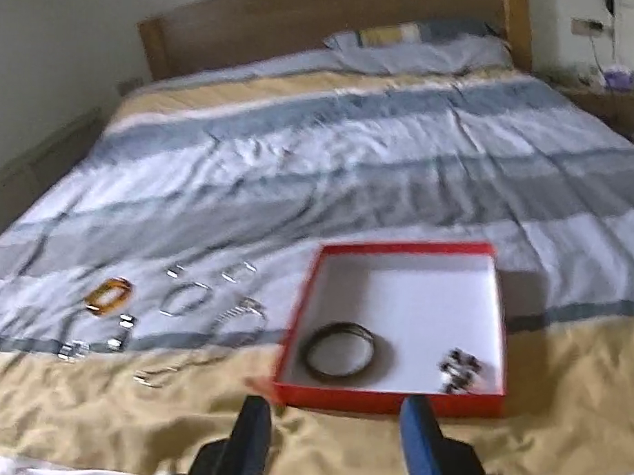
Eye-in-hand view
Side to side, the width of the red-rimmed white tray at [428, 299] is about 223 millimetres.
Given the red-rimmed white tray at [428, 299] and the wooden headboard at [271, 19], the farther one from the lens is the wooden headboard.
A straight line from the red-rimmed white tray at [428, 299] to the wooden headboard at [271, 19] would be 1778 millimetres long.
